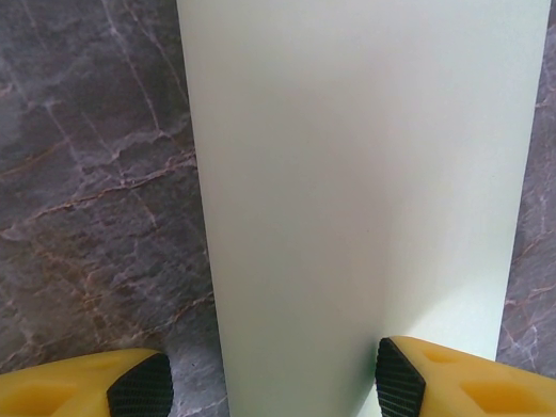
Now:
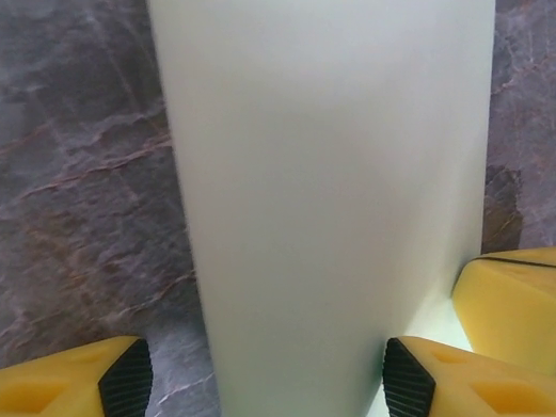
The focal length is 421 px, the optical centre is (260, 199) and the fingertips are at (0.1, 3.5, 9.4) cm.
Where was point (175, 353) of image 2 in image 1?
[188, 377]
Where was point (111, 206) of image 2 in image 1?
[128, 227]
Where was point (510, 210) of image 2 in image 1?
[535, 233]
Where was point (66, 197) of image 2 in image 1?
[82, 218]
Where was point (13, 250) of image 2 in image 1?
[24, 271]
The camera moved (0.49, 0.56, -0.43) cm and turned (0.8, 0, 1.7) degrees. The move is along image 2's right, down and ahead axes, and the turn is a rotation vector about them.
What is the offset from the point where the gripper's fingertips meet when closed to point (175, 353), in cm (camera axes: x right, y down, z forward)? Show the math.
Same point in image 1: (188, 377)
Lens distortion: small
Without the rotation = (188, 377) rotated by (-0.8, 0, -1.7) degrees = (193, 386)
Shift in y = 386 - 353 = 33 px
Pixels from centre = 386 - 199 = 187 px
Depth = (focal length * move down - pixels from centre * move ahead) / shift = (421 * 0.56 - 187 * (-0.43)) / 33 = (235.76 - (-80.41)) / 33 = 316.17 / 33 = 9.6 cm
Right of the camera = (x - centre x) * depth / focal length = (175 - 260) * 9.6 / 421 = -1.9 cm
Down from the camera = (y - centre y) * depth / focal length = (353 - 199) * 9.6 / 421 = 3.5 cm
Offset = (right, down, depth) - fingertips = (-1.9, 3.5, 9.6) - (0.1, 3.5, 9.4) = (-2.0, 0.0, 0.2) cm
Between the fingers? maybe
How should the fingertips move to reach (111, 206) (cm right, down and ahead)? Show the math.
Same point in image 1: (128, 227)
Lens distortion: small
Without the rotation = (128, 227) rotated by (-0.8, 0, -1.7) degrees = (129, 237)
Shift in y = 237 - 206 = 31 px
Pixels from centre = 237 - 199 = 38 px
Depth = (focal length * move down - pixels from centre * move ahead) / shift = (421 * 0.56 - 38 * (-0.43)) / 31 = (235.76 - (-16.34)) / 31 = 252.1 / 31 = 8.1 cm
Right of the camera = (x - centre x) * depth / focal length = (111 - 260) * 8.1 / 421 = -2.9 cm
Down from the camera = (y - centre y) * depth / focal length = (206 - 199) * 8.1 / 421 = 0.1 cm
Offset = (right, down, depth) - fingertips = (-2.9, 0.1, 8.1) - (0.1, 3.5, 9.4) = (-3.0, -3.4, -1.3) cm
Between the fingers? no
